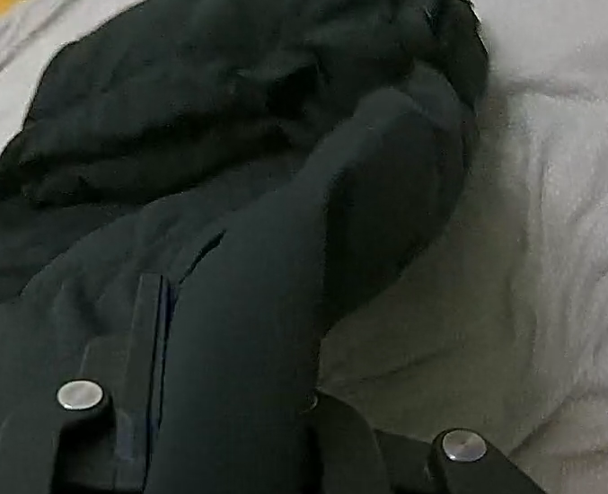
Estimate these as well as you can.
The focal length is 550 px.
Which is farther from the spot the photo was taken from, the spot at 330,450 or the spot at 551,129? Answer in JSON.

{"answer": "spot at 551,129"}

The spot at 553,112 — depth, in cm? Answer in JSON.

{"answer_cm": 39.9}

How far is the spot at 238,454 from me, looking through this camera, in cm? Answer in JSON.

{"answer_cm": 7.7}

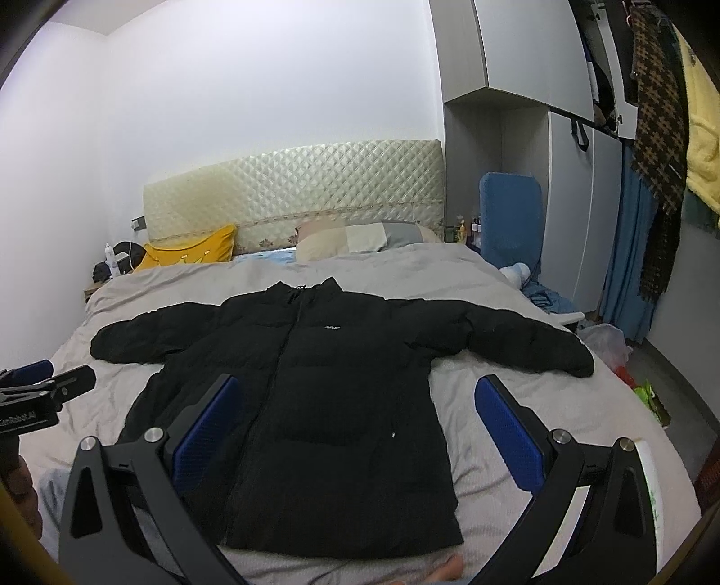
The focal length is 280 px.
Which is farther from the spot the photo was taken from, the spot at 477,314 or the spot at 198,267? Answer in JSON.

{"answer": "spot at 198,267"}

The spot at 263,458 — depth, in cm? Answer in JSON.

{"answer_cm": 30.0}

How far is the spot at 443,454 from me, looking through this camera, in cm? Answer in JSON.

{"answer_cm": 30.3}

